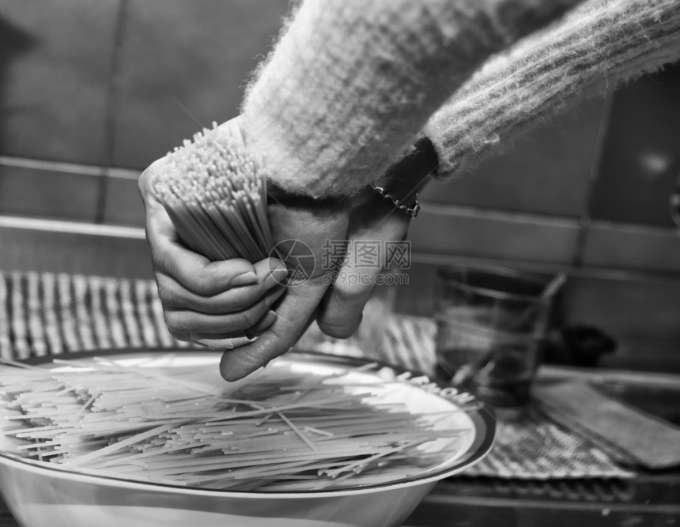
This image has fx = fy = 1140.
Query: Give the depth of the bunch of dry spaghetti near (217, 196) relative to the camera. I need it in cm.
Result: 61.5 centimeters
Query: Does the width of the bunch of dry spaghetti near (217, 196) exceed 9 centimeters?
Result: no
